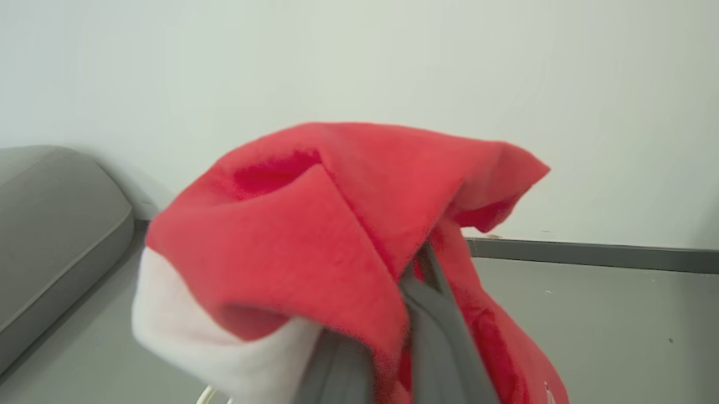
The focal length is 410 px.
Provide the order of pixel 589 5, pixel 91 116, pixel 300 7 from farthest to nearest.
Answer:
pixel 91 116 > pixel 300 7 > pixel 589 5

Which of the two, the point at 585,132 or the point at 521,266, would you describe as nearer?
the point at 585,132

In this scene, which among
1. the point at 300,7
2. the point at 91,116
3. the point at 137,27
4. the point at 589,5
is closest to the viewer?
the point at 589,5

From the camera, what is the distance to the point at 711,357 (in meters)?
0.473

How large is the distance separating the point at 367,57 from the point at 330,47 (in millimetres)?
56

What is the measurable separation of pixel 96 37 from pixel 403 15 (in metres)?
0.589

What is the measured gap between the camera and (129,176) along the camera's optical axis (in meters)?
1.035

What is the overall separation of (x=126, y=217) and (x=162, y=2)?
0.615m

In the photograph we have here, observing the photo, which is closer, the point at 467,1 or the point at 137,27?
the point at 467,1

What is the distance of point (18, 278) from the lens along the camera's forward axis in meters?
0.820

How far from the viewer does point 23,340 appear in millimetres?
839

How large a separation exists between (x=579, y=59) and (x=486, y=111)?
121 mm

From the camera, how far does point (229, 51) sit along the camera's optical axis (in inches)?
25.60

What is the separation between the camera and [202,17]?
0.629 m

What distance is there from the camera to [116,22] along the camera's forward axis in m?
0.711

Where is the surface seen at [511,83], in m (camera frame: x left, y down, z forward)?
(-0.181, -0.142, 0.494)

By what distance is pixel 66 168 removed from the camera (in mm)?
941

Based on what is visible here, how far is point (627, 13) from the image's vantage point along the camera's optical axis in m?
0.398

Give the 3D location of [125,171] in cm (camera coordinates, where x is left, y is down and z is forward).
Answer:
(57.4, -7.5, 103.4)

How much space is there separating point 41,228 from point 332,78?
0.719 metres

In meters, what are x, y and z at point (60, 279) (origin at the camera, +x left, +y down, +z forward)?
(0.647, 0.169, 0.901)

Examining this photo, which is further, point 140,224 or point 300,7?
point 140,224

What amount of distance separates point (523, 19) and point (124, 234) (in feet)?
3.373
